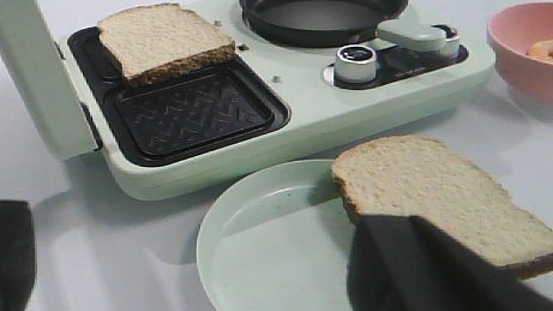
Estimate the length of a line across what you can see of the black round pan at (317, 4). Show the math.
True span ≈ 15.8 cm
Edges: (241, 6), (406, 6)
Span in the image = 406 − 241 = 165 px
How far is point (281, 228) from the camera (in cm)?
43.2
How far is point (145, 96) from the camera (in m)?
0.50
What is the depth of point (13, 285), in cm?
9.5
